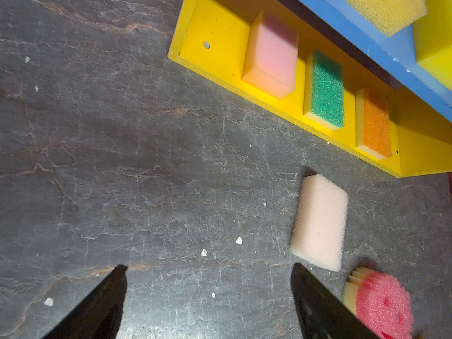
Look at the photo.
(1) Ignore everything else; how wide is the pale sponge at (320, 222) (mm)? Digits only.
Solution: 75
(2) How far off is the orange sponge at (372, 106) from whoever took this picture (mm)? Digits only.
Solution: 375
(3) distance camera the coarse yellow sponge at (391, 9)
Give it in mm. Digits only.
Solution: 167
